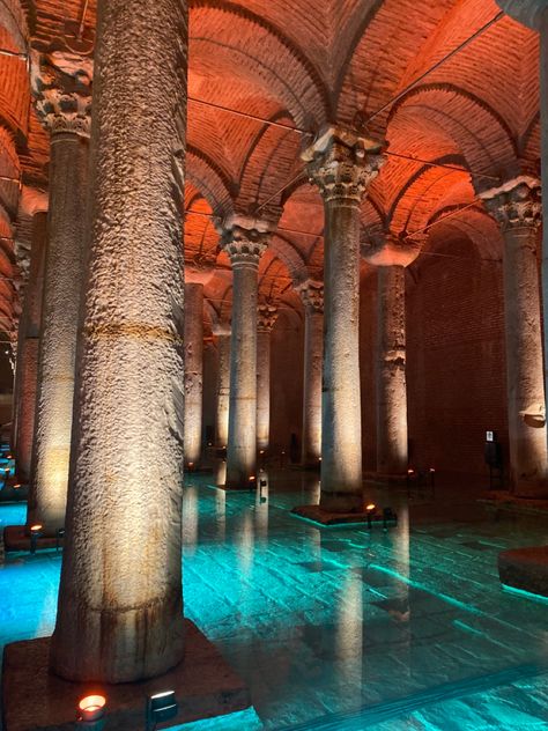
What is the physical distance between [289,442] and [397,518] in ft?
59.0

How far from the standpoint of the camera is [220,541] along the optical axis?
21.9ft

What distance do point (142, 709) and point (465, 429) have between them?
611 inches

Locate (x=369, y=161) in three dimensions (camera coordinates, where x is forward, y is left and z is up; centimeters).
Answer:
(841, -145, 311)

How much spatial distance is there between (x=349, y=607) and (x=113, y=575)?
2.37 meters

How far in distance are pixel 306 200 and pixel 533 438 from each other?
8847 millimetres

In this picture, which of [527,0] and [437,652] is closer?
[437,652]

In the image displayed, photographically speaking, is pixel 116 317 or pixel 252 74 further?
pixel 252 74

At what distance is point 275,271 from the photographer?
810 inches

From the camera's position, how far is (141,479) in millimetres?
2635

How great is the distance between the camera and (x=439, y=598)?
4543 mm

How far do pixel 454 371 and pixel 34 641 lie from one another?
51.7 feet

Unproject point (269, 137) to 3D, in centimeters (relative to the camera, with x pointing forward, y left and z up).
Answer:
(1123, 8, 464)

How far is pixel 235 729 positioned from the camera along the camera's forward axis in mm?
2412

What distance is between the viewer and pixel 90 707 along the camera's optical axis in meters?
2.12

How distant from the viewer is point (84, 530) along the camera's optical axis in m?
2.61

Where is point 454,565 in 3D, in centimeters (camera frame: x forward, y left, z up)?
(562, -184, -203)

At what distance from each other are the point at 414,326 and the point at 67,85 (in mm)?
14858

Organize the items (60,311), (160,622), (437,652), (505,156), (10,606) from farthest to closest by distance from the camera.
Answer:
(505,156), (60,311), (10,606), (437,652), (160,622)

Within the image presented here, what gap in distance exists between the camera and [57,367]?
5988mm

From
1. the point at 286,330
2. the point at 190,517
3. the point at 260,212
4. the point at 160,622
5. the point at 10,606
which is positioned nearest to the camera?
the point at 160,622

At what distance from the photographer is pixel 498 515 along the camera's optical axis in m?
8.73

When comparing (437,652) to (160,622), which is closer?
(160,622)
